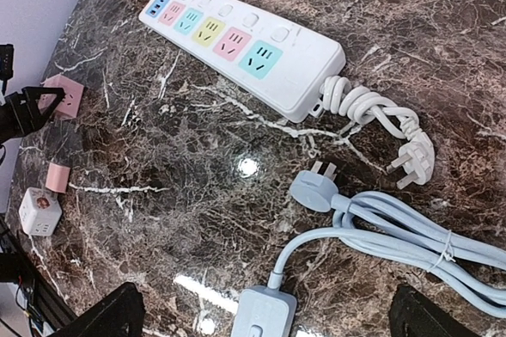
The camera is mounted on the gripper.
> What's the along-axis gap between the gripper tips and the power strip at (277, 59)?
0.204m.
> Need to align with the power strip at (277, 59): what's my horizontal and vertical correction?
0.009m to the right, 0.055m up.
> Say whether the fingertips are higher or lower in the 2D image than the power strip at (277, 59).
Lower.
